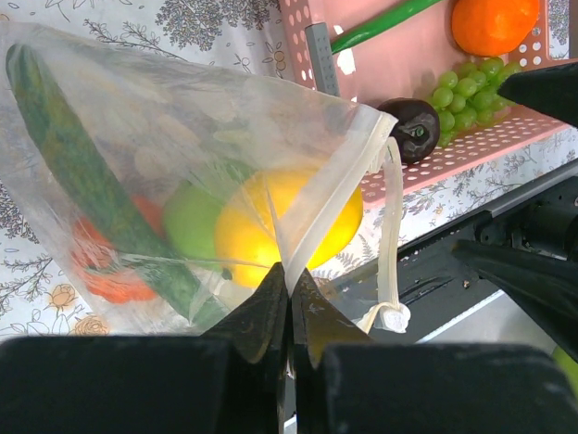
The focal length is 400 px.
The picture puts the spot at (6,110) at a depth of 29 centimeters.
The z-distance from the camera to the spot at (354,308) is 45 centimeters.
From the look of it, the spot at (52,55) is 28 centimeters from the camera.
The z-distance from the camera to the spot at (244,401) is 5 centimeters.
